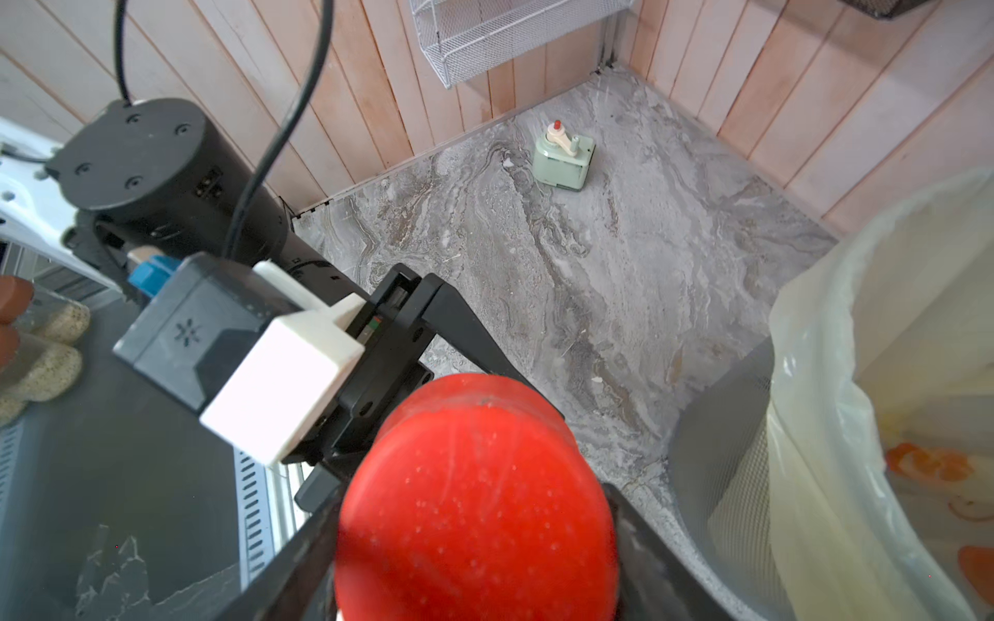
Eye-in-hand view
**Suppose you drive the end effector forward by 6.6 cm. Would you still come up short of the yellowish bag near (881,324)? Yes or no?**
Yes.

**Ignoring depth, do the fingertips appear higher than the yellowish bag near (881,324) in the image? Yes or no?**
No.

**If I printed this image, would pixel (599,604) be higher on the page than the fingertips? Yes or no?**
No.

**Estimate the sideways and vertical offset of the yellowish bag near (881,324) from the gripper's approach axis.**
To center the yellowish bag near (881,324) on the tool axis, the gripper moves 25.9 cm to the right and 2.2 cm down.

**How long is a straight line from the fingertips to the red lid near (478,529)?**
The fingertips are 2.3 cm from the red lid near (478,529).

